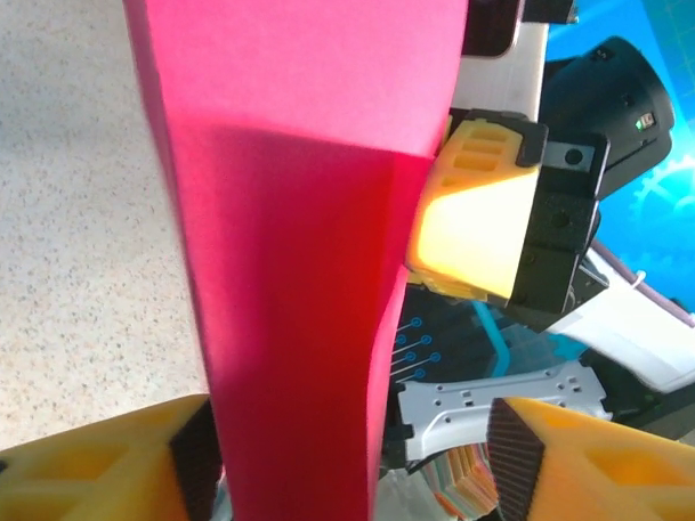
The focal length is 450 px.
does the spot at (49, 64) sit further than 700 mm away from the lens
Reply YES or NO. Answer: NO
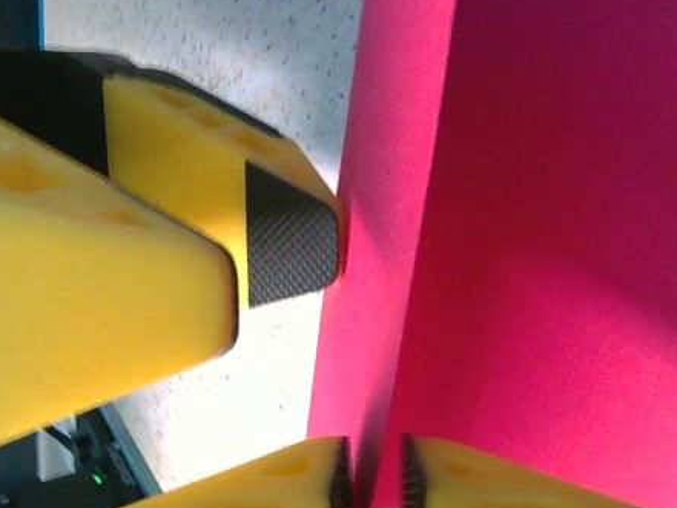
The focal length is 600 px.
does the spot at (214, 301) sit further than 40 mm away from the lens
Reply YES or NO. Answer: YES
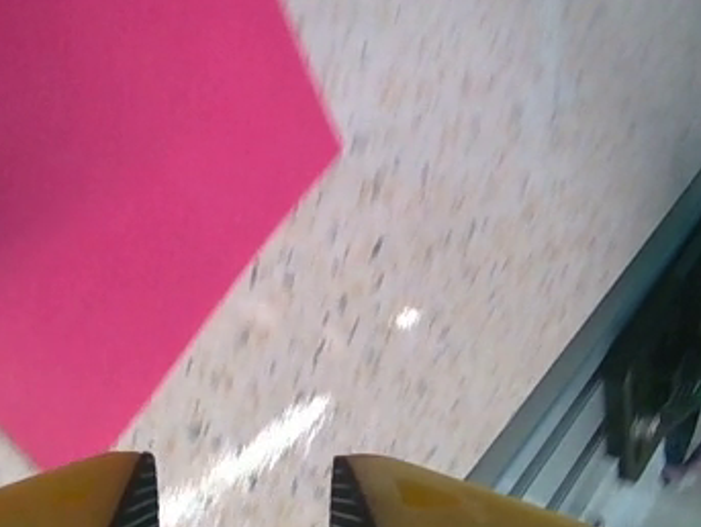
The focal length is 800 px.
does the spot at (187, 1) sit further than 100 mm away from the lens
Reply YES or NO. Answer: YES
